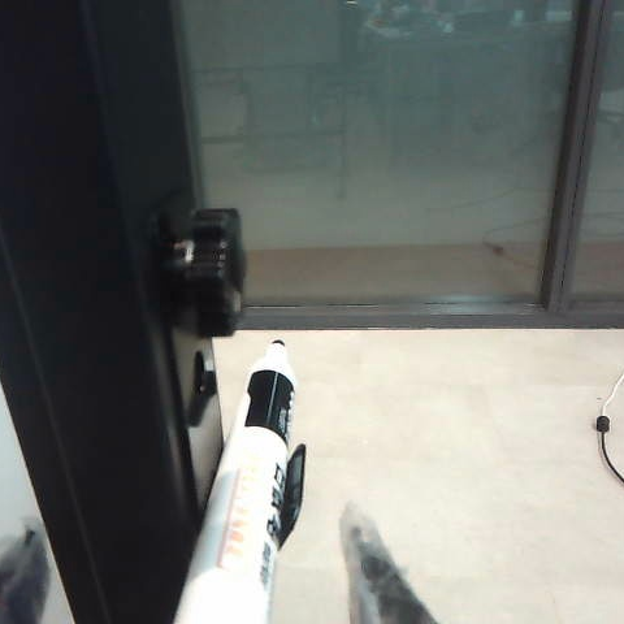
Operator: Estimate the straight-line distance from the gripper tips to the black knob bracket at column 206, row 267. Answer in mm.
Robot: About 44 millimetres from the black knob bracket at column 206, row 267.
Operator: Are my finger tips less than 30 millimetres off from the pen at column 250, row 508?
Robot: yes
